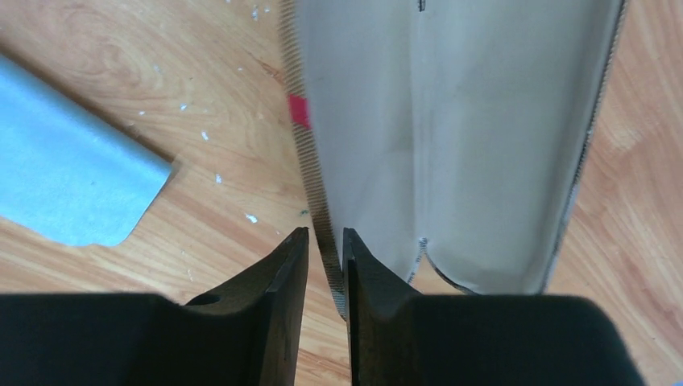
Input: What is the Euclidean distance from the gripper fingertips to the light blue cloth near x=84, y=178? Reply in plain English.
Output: approx 10.4 cm
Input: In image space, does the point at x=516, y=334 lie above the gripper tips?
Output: no
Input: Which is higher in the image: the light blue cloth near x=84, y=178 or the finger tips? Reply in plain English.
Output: In the image, the light blue cloth near x=84, y=178 appears higher than the finger tips.
